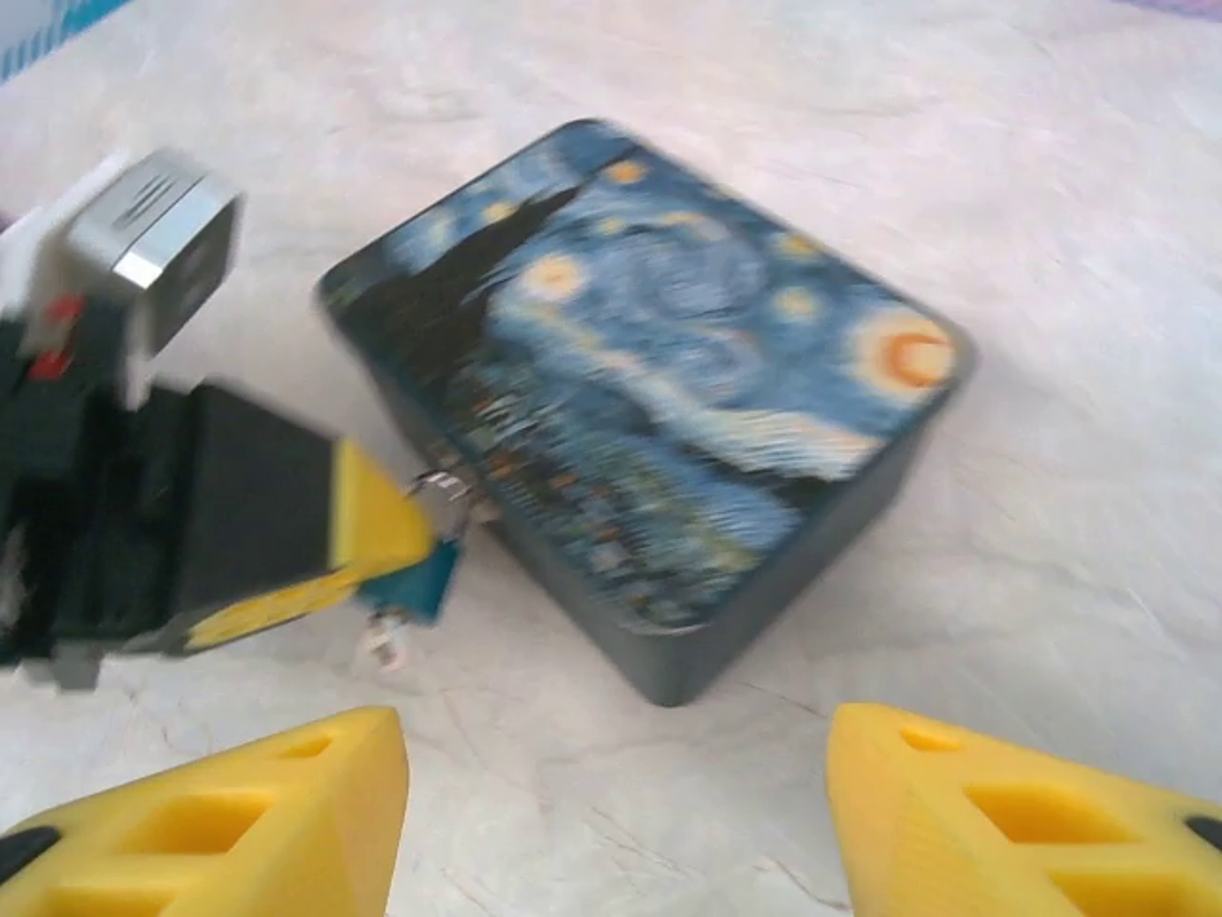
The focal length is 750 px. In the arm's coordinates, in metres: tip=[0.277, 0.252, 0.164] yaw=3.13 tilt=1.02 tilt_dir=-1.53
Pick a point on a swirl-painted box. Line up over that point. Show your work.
Swirl-painted box: at (650, 383)
Where the gripper would land: (661, 854)
Offset right in the picture ≈ 0.005 m
Offset up in the picture ≈ 0.115 m
Picture right, in the arm's axes = (cos(yaw), sin(yaw)) = (cos(3.13), sin(3.13)) = (-1.000, 0.012)
Picture up, in the arm's axes = (-sin(yaw), cos(yaw)) = (-0.012, -1.000)
Move = offset right * picture right + offset up * picture up = 0.005 * (-1.000, 0.012) + 0.115 * (-0.012, -1.000) = (-0.006, -0.115) m
Goal = tip + move = (0.277, 0.252) + (-0.006, -0.115) = (0.271, 0.137) m
Length of the move = sqrt((-0.006)^2 + (-0.115)^2) = 0.115 m
Lined up already (within 0.02 m)? 0.115 >= 0.02, so no
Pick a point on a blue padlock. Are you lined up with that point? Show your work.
Blue padlock: at (424, 574)
Where the gripper would land: (661, 854)
Offset right in the picture ≈ -0.061 m
Offset up in the picture ≈ 0.066 m
Picture right, in the arm's axes = (cos(yaw), sin(yaw)) = (cos(3.13), sin(3.13)) = (-1.000, 0.012)
Picture up, in the arm's axes = (-sin(yaw), cos(yaw)) = (-0.012, -1.000)
Move = offset right * picture right + offset up * picture up = -0.061 * (-1.000, 0.012) + 0.066 * (-0.012, -1.000) = (0.060, -0.067) m
Goal = tip + move = (0.277, 0.252) + (0.060, -0.067) = (0.337, 0.185) m
Length of the move = sqrt(0.060^2 + (-0.067)^2) = 0.090 m
Lined up (within 0.02 m)? 0.090 >= 0.02, so no
